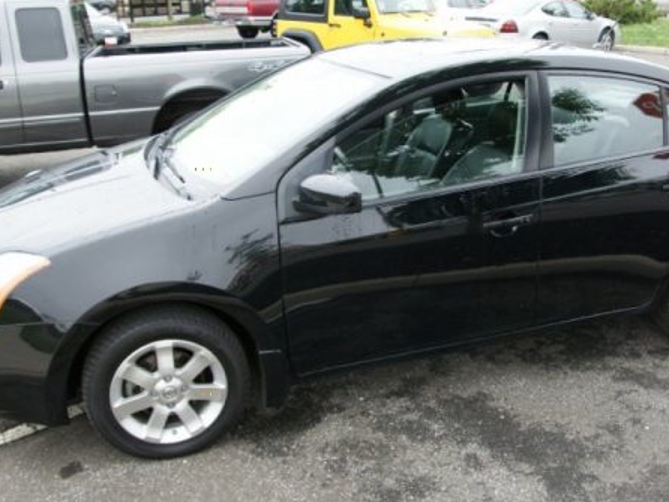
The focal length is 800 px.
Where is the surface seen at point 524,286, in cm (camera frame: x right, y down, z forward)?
(88, 17, 367)

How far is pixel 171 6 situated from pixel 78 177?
33725 mm

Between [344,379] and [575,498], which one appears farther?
[344,379]

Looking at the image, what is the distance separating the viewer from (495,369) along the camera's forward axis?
4.08 m

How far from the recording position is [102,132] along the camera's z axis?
24.1 ft

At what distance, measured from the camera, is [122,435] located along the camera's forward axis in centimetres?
328

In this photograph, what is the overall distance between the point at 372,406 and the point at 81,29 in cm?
546

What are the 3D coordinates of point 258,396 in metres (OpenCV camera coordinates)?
(-0.35, 0.67, 3.77)

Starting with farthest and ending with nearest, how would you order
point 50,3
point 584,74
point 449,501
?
point 50,3, point 584,74, point 449,501

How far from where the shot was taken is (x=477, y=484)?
3.18 metres

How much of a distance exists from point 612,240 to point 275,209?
167 cm

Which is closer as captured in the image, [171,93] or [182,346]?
[182,346]

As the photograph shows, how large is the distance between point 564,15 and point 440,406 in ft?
56.6

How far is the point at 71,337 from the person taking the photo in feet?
10.1

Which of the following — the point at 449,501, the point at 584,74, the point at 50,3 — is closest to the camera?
the point at 449,501

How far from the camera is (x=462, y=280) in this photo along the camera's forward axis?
3528 millimetres

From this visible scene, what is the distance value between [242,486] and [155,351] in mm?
631

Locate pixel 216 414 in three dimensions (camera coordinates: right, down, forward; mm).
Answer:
(-484, 674, 3368)

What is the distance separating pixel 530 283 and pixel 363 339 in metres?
0.84

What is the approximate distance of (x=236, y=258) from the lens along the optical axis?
3180 millimetres

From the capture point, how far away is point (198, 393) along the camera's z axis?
3.31 m

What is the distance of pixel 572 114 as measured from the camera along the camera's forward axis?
3.74 metres

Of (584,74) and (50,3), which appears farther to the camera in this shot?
(50,3)
